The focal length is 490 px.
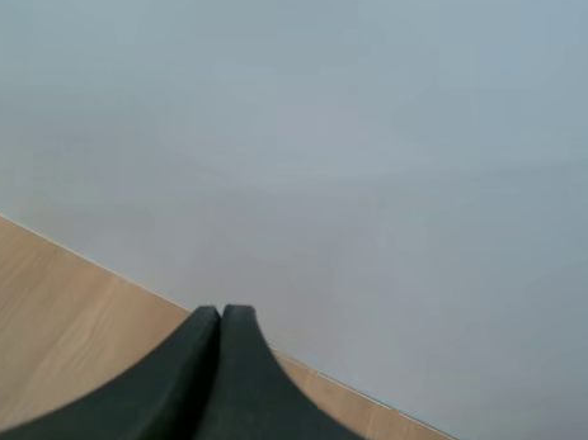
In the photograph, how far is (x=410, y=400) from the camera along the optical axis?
0.569 meters

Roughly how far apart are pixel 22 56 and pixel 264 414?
0.440m

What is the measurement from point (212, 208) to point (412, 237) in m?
0.182

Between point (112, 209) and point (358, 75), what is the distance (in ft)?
1.050

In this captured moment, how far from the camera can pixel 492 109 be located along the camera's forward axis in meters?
0.303

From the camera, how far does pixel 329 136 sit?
35.7 centimetres

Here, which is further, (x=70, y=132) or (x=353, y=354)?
(x=353, y=354)

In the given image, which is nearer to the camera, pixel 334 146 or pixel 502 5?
pixel 502 5

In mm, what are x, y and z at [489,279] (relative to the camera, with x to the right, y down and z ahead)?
(157, 47, 402)

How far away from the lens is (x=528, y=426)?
20.65 inches

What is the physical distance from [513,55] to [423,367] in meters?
0.342

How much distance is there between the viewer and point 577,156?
0.306m

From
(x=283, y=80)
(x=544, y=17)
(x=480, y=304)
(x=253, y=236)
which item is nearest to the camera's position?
(x=544, y=17)

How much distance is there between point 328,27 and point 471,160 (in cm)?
13.0

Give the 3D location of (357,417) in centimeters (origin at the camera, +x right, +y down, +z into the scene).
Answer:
(7.2, 22.5, 57.5)

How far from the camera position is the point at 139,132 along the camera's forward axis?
1.383 feet

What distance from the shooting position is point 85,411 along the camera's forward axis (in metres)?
0.064

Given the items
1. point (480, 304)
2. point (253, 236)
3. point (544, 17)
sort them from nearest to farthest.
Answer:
point (544, 17)
point (480, 304)
point (253, 236)

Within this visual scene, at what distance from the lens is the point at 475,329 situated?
0.447 metres

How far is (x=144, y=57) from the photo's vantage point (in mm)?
364

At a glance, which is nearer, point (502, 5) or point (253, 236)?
point (502, 5)

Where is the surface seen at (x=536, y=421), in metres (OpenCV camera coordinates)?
(0.246, 0.204, 0.515)

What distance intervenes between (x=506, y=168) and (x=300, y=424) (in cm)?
30.3
